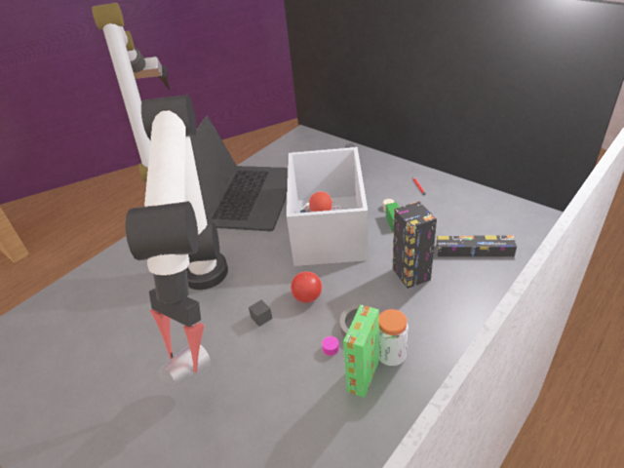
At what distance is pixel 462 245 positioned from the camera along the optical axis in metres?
1.292

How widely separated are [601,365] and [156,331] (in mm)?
1778

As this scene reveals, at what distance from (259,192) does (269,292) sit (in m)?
0.430

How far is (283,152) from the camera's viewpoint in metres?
1.793

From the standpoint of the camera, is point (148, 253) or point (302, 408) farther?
point (302, 408)

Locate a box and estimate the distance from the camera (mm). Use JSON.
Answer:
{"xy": [413, 244], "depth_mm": 1150}

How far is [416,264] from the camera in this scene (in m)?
1.198

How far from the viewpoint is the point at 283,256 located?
1370 mm

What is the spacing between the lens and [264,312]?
117.5cm

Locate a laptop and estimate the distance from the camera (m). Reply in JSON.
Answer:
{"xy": [236, 185], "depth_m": 1.633}

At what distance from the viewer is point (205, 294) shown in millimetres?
1286

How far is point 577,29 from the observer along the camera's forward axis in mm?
1137

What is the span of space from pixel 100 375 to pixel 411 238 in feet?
2.522

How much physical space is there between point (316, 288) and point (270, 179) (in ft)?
1.847

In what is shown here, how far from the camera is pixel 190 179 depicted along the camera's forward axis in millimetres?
1189

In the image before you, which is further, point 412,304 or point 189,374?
point 412,304

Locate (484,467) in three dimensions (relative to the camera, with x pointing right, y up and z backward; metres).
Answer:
(0.458, -0.621, -1.325)

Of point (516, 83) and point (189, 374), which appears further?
point (516, 83)

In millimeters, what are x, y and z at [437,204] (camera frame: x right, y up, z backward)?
(375, 89, -1488)

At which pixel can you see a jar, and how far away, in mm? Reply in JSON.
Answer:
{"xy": [393, 337], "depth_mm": 1009}
